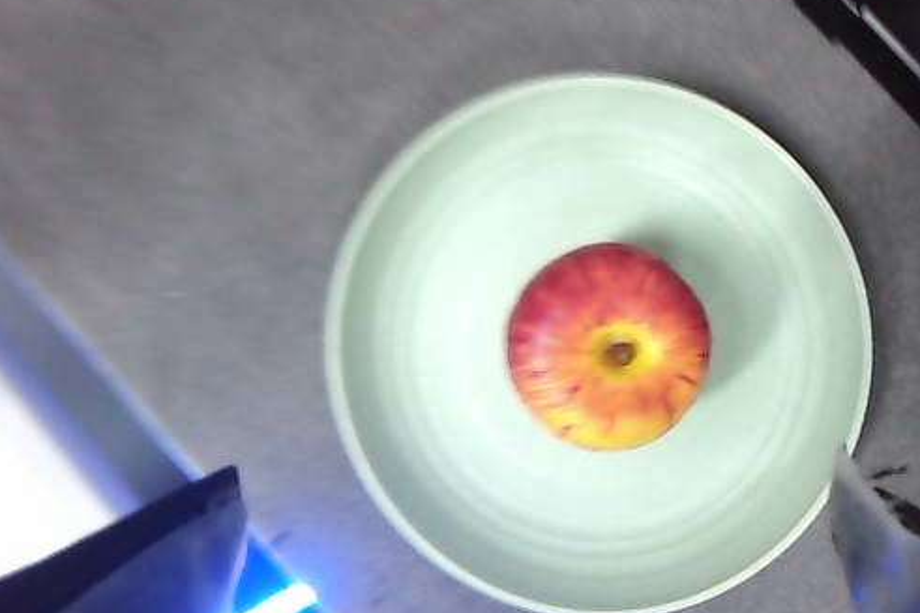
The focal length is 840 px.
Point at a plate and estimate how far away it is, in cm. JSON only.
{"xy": [441, 257], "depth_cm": 32.6}
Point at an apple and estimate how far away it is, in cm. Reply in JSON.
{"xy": [608, 345], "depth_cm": 26.6}
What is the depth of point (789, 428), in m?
0.320
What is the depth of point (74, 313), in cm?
34.7
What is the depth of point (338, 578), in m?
0.342
